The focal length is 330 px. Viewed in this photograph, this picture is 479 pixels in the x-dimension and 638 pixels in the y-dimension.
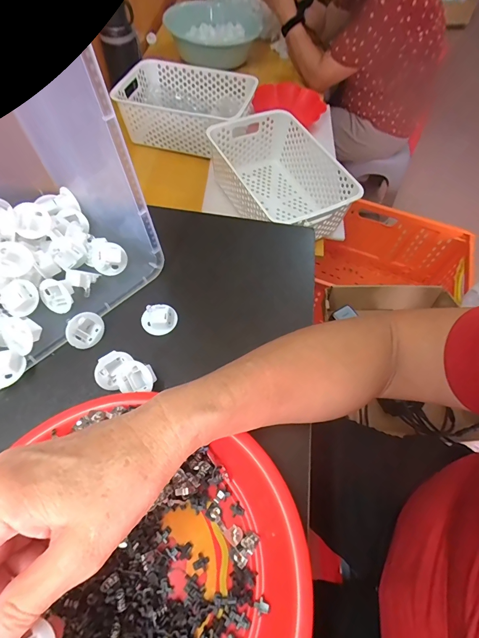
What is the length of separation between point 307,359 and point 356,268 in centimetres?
124.1

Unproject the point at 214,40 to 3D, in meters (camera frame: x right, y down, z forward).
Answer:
(-0.075, -0.854, 1.019)

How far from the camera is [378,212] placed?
3.706 feet

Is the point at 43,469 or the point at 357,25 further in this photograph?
the point at 357,25

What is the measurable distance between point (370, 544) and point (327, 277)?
1037mm

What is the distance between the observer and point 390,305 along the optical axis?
78.4 centimetres

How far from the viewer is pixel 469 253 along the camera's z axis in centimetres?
105.5

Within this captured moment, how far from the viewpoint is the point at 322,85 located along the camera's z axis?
1040 millimetres

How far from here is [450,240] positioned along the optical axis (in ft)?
3.54

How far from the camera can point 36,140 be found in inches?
12.50

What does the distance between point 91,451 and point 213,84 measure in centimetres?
95.4

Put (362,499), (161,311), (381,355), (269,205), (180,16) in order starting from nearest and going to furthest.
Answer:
(381,355) → (161,311) → (362,499) → (269,205) → (180,16)

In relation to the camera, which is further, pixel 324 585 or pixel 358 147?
pixel 358 147

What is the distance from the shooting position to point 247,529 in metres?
0.24

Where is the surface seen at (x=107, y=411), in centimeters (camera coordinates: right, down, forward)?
(-10.1, 7.0, 25.4)

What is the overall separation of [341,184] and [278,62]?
0.80 meters

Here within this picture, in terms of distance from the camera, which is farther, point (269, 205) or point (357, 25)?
point (357, 25)

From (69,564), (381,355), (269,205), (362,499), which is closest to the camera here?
(69,564)

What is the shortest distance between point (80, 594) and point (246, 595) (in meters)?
0.10

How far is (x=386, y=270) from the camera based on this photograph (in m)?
1.32

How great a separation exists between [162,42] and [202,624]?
1453mm

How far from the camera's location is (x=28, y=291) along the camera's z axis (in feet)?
0.98

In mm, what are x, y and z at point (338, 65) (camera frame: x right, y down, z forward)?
(284, -729, 957)
